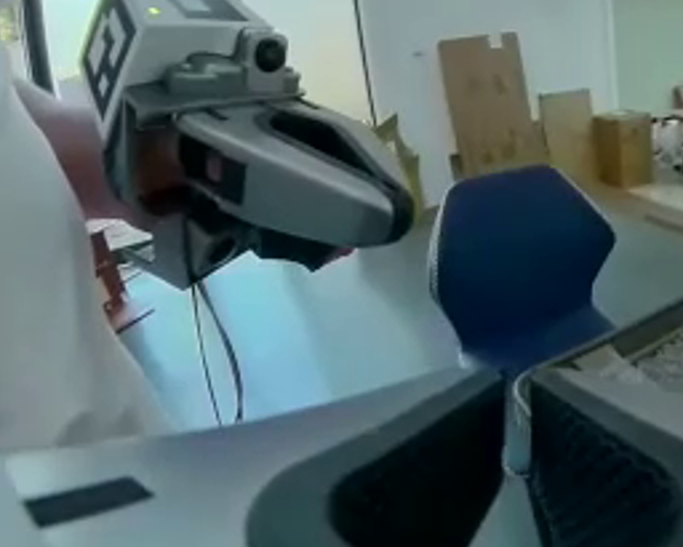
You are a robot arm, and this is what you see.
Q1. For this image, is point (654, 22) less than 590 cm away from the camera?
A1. Yes.

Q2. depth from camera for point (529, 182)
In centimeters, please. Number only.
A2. 87.0

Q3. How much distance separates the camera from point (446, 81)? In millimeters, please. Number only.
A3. 2765

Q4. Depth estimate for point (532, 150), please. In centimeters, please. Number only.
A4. 300.4

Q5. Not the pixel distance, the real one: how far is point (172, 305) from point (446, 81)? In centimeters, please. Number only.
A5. 251.5

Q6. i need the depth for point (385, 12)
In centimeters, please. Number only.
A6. 272.3

